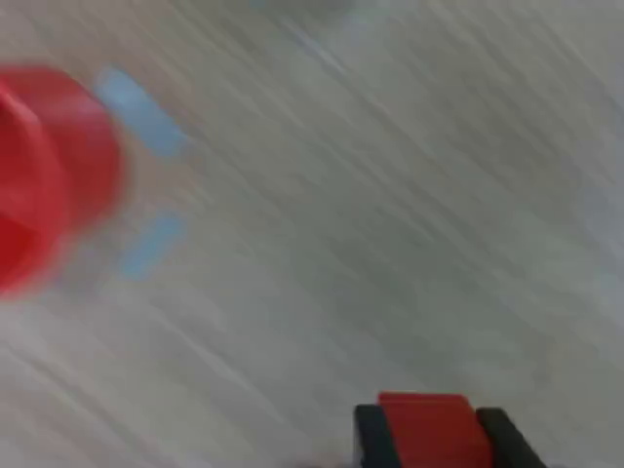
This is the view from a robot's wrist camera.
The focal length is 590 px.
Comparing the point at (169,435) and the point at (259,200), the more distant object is the point at (169,435).
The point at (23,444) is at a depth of 35.4 centimetres.
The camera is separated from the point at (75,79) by 28.2 centimetres.
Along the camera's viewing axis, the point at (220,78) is 27.3 centimetres out.
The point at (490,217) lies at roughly 27.7 centimetres from the camera.
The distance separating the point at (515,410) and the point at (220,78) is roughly 21.9 centimetres.
